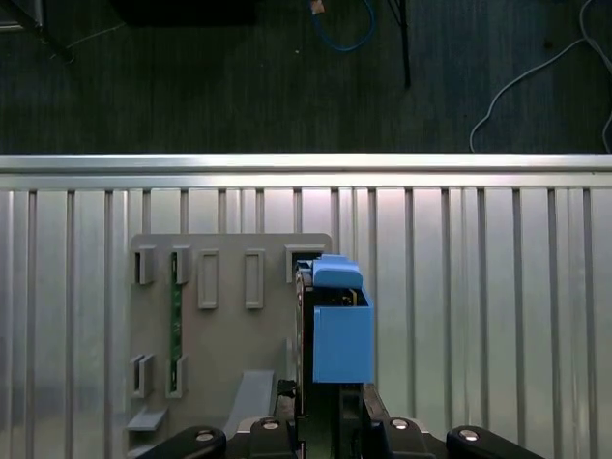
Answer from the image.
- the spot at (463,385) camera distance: 405 mm
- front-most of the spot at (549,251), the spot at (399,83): the spot at (549,251)
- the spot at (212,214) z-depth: 402 mm
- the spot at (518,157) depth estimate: 415 mm
